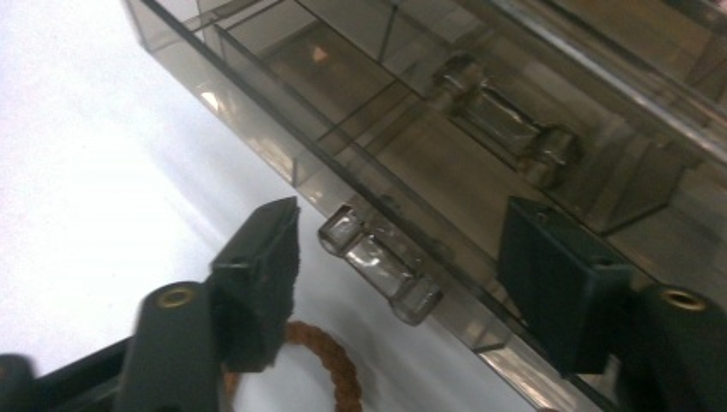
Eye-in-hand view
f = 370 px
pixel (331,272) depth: 0.147 meters.
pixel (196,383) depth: 0.049 meters.
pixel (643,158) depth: 0.071 meters.
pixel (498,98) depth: 0.081 meters.
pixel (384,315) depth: 0.144 meters.
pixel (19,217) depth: 0.136 meters.
